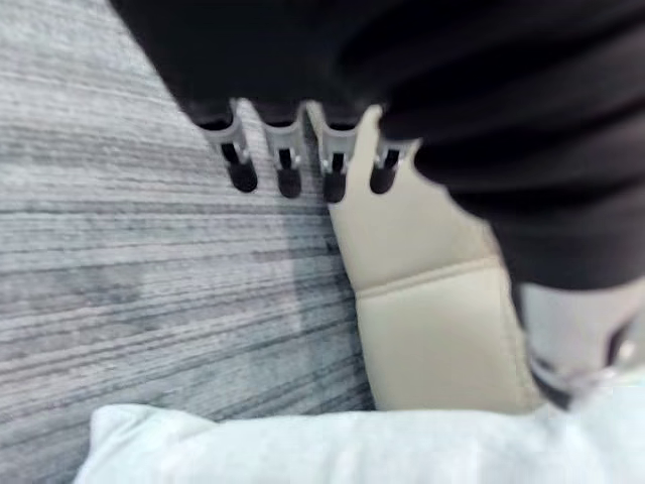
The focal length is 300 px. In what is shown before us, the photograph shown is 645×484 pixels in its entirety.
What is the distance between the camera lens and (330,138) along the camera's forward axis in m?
0.138

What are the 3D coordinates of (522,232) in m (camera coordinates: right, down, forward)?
(0.048, -0.005, 0.076)

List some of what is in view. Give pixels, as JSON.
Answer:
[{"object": "cream sofa", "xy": [423, 334]}]

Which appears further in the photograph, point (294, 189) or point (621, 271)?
point (294, 189)

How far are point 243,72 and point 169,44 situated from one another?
1.4cm

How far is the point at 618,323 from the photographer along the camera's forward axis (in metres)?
0.100

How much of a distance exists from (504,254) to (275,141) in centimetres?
10.5

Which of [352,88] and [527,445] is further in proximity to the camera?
[527,445]

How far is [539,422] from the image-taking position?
0.156 metres

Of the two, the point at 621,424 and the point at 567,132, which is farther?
the point at 621,424

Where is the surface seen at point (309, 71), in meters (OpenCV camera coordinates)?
(-0.004, -0.037, 0.062)

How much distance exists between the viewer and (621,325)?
10.1cm

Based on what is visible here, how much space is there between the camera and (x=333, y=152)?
146 mm

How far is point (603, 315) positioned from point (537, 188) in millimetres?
64

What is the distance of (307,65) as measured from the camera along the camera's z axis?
0.061 m

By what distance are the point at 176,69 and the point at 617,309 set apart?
141 millimetres

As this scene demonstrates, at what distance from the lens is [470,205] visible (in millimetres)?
83

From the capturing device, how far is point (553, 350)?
0.382 ft
